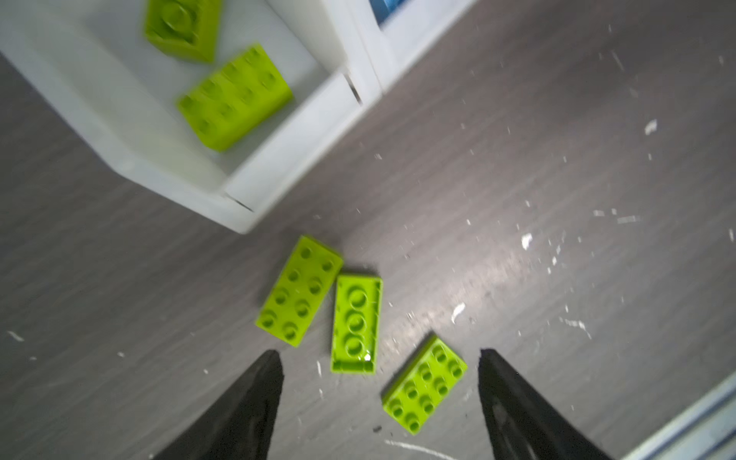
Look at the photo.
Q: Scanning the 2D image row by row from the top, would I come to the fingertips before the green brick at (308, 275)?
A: No
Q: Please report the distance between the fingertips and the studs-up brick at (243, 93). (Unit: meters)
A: 0.163 m
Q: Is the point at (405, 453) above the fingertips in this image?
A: No
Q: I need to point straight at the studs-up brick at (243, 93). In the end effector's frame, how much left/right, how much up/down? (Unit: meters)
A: 0.081 m left and 0.082 m up
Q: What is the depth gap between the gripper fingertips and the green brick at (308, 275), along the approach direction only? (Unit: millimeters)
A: 76 mm
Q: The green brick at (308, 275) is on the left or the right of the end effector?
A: Left
